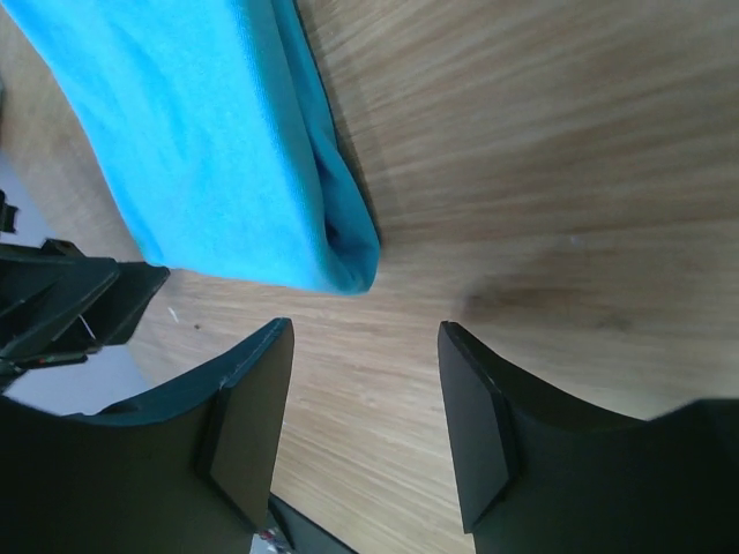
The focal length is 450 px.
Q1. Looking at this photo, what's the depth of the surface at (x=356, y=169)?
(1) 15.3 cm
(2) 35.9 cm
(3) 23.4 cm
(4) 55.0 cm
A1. (1) 15.3 cm

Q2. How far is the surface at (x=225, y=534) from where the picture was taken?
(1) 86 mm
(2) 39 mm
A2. (1) 86 mm

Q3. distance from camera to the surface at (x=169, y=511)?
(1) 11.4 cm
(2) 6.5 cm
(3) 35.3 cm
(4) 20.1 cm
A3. (2) 6.5 cm

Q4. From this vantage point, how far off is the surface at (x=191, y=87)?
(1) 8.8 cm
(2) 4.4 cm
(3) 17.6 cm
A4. (3) 17.6 cm

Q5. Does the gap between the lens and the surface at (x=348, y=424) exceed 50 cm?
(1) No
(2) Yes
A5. (1) No

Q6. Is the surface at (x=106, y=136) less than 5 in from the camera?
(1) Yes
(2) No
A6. (2) No

